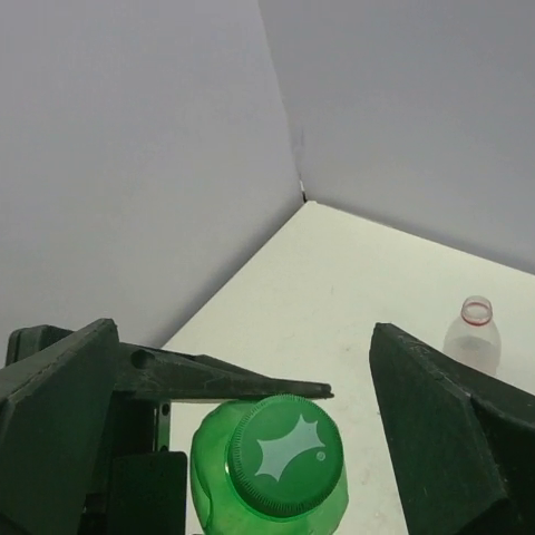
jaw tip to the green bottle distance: 4.0 cm
